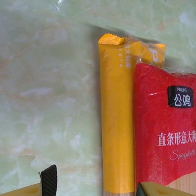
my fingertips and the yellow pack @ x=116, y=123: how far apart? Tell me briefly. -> My estimate: 9.6 centimetres.
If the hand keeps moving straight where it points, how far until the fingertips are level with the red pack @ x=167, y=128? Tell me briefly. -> I'd say 8.1 centimetres.
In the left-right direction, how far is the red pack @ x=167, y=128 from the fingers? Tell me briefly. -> Just about 6.2 centimetres to the right.
